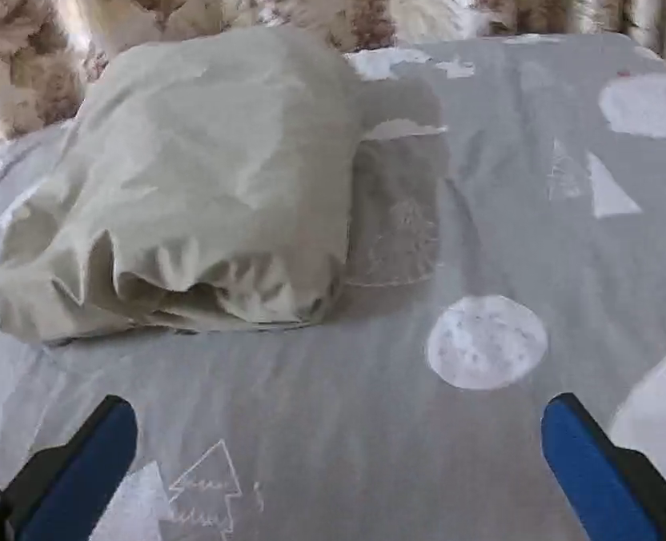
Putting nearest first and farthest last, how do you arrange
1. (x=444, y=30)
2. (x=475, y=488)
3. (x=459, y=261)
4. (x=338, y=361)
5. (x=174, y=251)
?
1. (x=475, y=488)
2. (x=174, y=251)
3. (x=338, y=361)
4. (x=459, y=261)
5. (x=444, y=30)

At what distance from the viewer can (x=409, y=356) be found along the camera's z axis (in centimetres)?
22.6

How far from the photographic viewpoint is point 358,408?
211mm

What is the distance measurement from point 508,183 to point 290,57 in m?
0.170

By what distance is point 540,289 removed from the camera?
0.240 m

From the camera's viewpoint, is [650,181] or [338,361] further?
[650,181]

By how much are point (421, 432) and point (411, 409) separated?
0.013 meters

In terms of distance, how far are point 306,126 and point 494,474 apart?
20.0cm

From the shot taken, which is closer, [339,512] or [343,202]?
[339,512]

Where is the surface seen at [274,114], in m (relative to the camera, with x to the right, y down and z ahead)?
(-0.032, -0.087, 0.264)

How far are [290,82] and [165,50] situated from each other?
114 millimetres

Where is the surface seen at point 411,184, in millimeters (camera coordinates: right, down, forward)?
(53, -58, 328)

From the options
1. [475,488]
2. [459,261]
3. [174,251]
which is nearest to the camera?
[475,488]

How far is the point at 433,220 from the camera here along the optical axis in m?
0.295

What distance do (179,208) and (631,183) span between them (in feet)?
0.934

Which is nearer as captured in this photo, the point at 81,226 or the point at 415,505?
the point at 415,505

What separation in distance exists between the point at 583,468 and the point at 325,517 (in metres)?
0.118

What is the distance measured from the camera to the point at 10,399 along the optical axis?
0.808ft

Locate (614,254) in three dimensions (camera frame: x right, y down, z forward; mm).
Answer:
(159, -8, 246)

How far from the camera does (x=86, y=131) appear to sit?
318mm

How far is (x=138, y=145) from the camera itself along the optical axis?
0.253 meters

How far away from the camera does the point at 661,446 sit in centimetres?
16.3

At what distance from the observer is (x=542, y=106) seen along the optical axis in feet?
1.255
